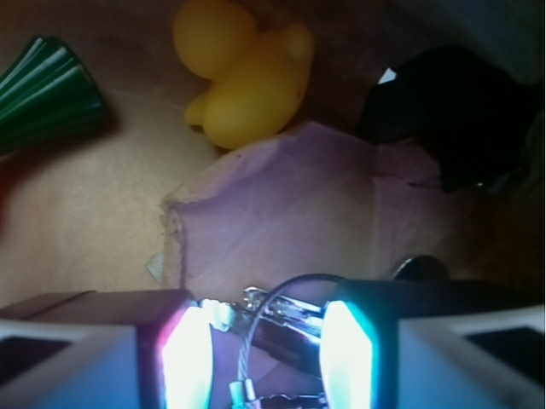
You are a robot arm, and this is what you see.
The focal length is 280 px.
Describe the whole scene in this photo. A gripper's two jaws reach in from the bottom of the view, over a brown surface with a pale purple piece of material lying on it. Around the material are a yellow toy duck, a ridged green object and a crumpled-looking black object. A thin cable loop and some shiny metal parts are visible between the jaws.
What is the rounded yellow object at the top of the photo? A toy duck
depth of the pale purple cloth at pixel (316,213)
Reply in plain English. The pale purple cloth at pixel (316,213) is at a depth of 6.9 cm.
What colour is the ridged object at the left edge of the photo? The ridged object is dark green.
